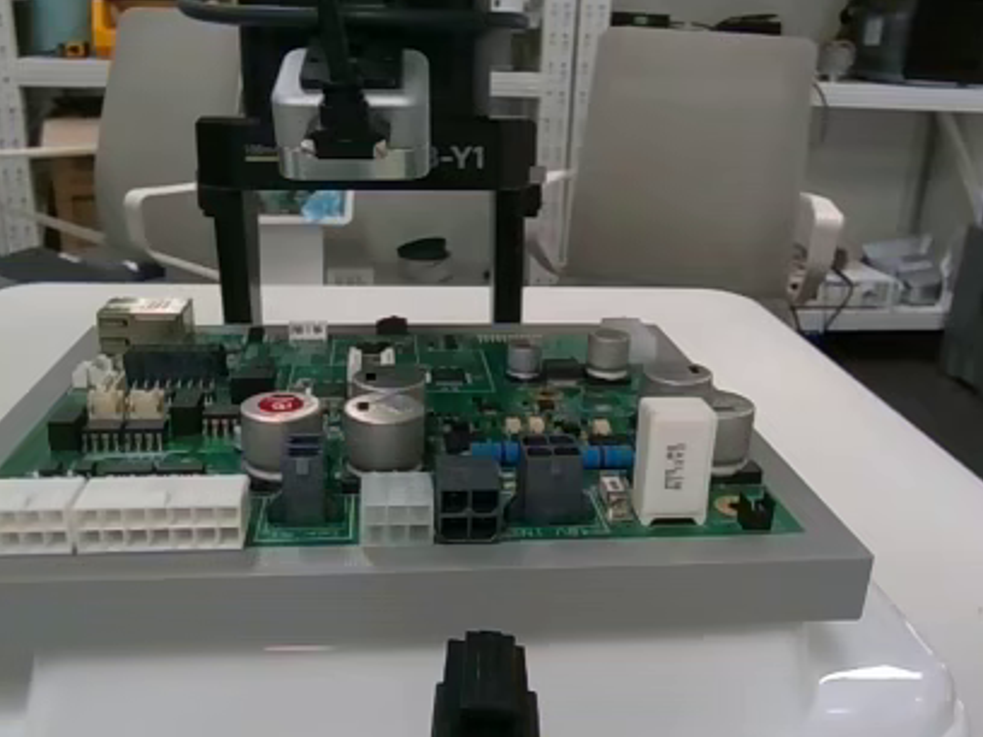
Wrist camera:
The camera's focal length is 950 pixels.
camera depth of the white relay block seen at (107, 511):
176 millimetres
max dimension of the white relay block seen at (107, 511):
32 millimetres
